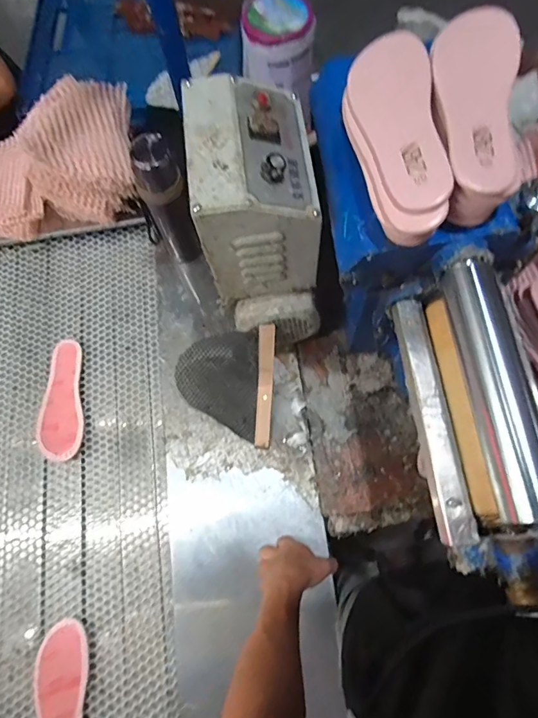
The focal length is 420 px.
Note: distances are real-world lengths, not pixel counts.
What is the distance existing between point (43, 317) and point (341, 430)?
0.636 m

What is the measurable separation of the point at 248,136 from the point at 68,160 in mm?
443

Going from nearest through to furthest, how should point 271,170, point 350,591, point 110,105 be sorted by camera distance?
1. point 271,170
2. point 350,591
3. point 110,105

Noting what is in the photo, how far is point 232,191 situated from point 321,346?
38.4 centimetres

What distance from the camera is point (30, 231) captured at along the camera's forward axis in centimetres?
88.1

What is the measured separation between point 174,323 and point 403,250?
1.588 feet

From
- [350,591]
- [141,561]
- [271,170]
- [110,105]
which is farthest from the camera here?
[110,105]

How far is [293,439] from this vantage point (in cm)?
71.9

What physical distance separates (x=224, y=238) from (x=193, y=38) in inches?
34.10

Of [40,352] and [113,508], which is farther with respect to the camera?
[40,352]

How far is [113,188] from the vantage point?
0.782m

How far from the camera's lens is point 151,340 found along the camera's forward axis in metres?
0.842

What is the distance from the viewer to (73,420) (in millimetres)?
777

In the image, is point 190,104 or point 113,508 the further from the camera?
point 113,508

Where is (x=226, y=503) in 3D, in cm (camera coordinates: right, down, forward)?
(-7.0, 24.1, 70.6)

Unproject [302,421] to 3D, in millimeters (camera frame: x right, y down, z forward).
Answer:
(58, 107, 726)

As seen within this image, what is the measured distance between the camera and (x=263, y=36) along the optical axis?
747 mm

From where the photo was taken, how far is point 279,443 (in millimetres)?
728

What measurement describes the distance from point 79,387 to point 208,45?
0.889m

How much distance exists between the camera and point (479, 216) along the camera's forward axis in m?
0.414

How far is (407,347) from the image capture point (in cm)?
49.7

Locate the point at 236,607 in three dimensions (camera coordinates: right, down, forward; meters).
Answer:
(-0.050, 0.384, 0.655)

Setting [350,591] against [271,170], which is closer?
[271,170]
